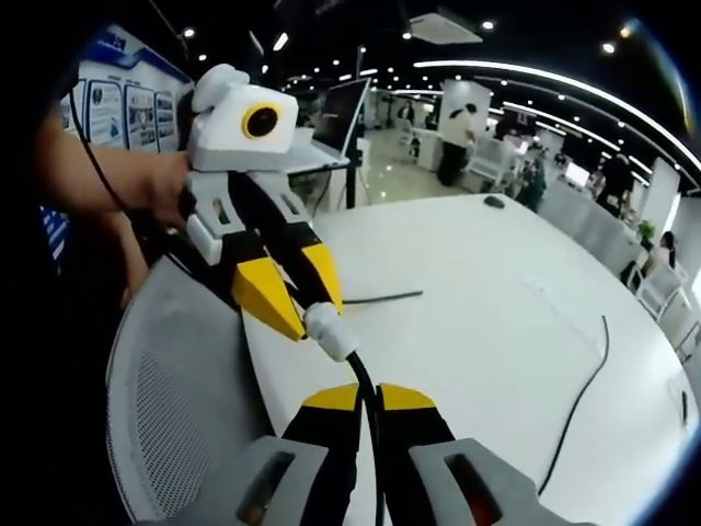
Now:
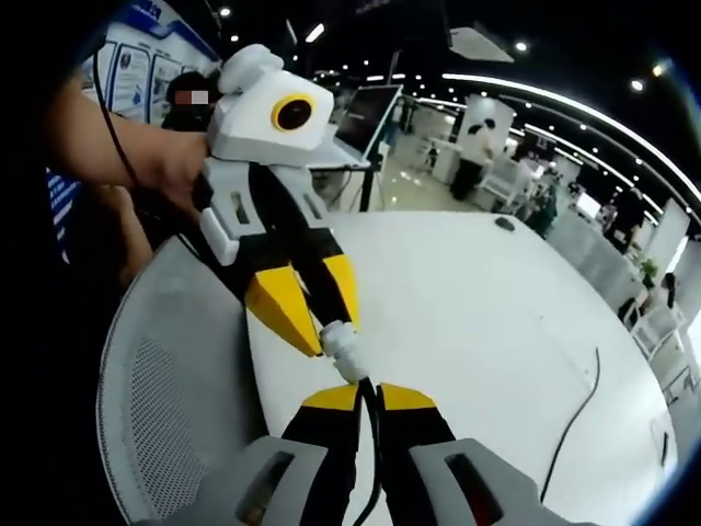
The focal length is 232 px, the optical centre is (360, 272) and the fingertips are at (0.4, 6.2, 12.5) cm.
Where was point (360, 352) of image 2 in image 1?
[343, 329]
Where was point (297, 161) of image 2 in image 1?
[271, 165]
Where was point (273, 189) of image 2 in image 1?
[251, 192]
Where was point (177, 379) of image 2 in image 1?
[182, 393]
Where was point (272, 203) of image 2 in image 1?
[251, 204]
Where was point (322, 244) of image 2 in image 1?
[300, 236]
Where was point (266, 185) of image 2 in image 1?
[245, 189]
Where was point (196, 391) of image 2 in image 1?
[201, 405]
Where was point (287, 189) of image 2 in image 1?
[265, 191]
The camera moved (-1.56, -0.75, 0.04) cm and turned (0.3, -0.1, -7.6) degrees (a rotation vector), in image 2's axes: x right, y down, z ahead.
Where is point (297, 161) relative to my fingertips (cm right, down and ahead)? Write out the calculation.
Same point in image 1: (271, 165)
Lens distortion: too large to triangulate
Depth by eye ≈ 14.4 cm
Right of the camera ≈ -4.4 cm
Down from the camera ≈ -7.7 cm
From the fingertips = (right, down, depth) − fingertips = (-4.4, -7.7, 14.4) − (0.4, 6.2, 12.5) = (-4.8, -13.9, 1.9) cm
Between the fingers? no
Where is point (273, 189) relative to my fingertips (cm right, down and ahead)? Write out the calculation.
Same point in image 1: (251, 192)
Lens distortion: too large to triangulate
Depth by eye ≈ 13.8 cm
Right of the camera ≈ -5.7 cm
Down from the camera ≈ -5.5 cm
From the fingertips = (right, down, depth) − fingertips = (-5.7, -5.5, 13.8) − (0.4, 6.2, 12.5) = (-6.1, -11.7, 1.3) cm
Between the fingers? no
